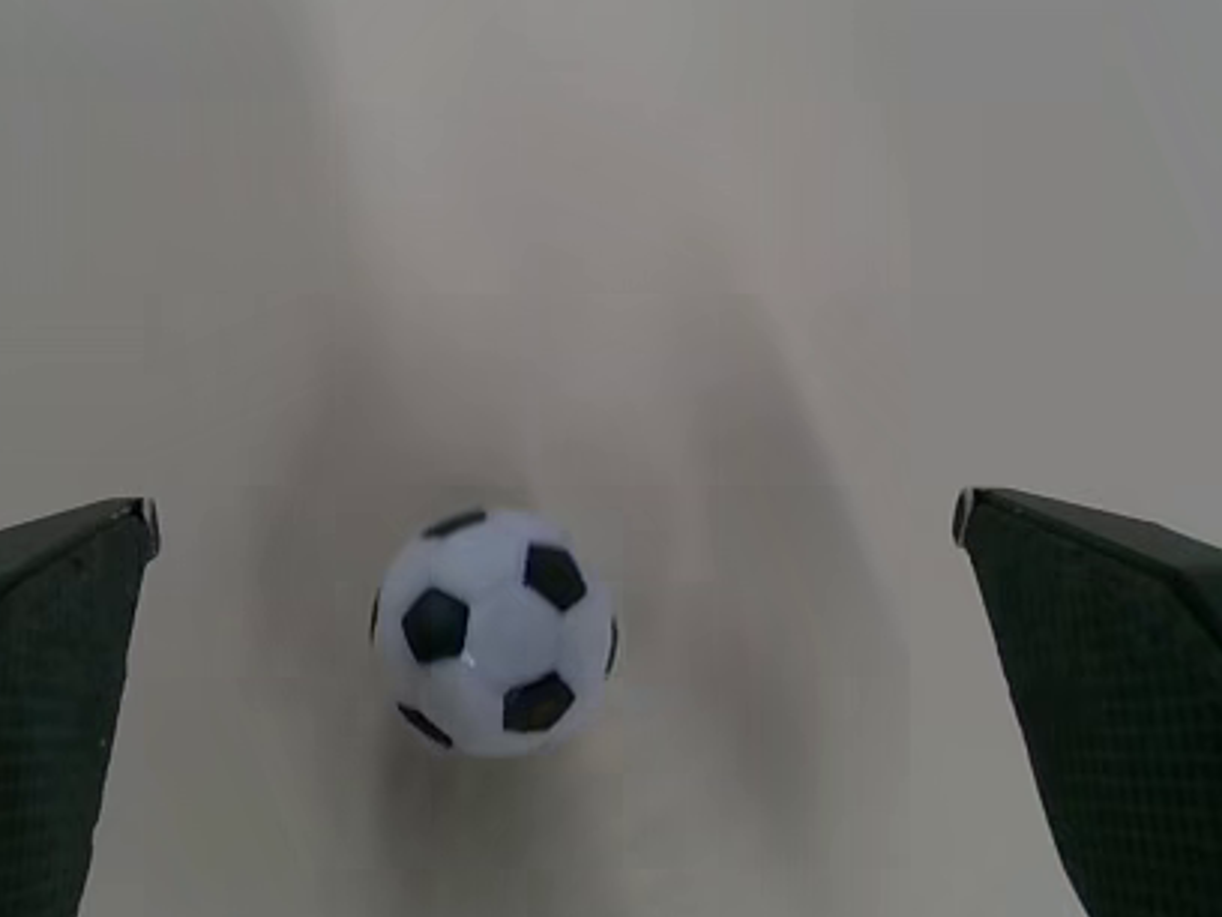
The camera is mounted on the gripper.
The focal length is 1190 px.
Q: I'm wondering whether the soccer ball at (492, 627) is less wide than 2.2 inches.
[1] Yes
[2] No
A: 1
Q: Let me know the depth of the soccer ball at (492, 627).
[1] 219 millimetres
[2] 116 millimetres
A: 2
